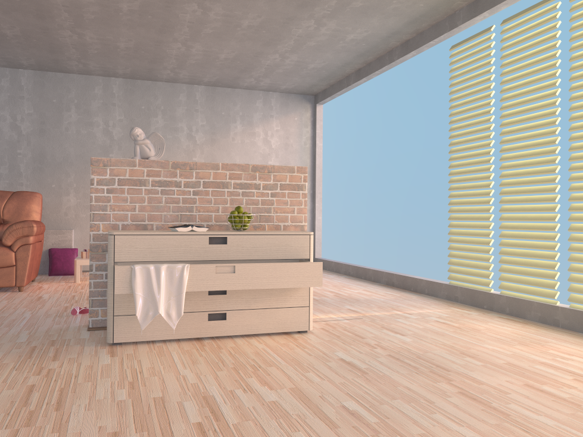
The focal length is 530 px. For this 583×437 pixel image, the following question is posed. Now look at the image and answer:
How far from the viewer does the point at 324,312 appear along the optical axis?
3902 millimetres

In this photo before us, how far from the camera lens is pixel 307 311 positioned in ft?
10.5

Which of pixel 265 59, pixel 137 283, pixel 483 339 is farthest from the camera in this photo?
pixel 265 59

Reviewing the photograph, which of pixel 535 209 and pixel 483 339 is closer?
pixel 483 339

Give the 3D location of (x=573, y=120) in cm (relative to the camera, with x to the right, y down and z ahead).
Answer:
(180, -63, 338)

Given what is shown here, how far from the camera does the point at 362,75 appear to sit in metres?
6.15

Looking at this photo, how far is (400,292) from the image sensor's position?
5022 millimetres

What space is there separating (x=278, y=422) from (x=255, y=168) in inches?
80.4

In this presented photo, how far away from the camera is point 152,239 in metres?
2.89

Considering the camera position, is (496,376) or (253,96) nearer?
(496,376)

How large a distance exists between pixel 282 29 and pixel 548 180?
2746 mm

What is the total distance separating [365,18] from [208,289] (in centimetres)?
305

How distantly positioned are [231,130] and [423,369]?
17.5 feet

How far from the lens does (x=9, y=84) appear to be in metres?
6.33

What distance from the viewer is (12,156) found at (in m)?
6.34

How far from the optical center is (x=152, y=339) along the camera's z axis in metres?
2.89

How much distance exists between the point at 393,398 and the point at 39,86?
6048 mm

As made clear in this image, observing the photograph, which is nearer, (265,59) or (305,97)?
(265,59)

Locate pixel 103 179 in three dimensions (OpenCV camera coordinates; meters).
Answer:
(-1.15, -0.24, 3.24)

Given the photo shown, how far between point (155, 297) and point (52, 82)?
4897 mm

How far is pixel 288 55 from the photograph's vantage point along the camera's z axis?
5744mm

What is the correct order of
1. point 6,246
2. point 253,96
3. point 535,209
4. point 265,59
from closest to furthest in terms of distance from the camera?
point 535,209 < point 6,246 < point 265,59 < point 253,96

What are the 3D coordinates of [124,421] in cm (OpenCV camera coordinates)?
(-57, 69, 180)
